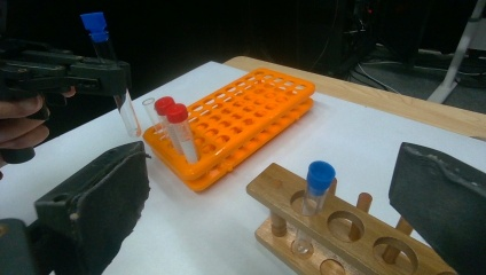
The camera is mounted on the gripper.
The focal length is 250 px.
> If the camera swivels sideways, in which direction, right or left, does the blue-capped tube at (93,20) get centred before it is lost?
left
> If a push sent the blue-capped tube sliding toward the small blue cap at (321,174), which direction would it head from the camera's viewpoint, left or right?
right
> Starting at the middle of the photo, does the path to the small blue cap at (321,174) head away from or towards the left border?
away from
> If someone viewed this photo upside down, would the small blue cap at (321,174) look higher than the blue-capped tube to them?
yes
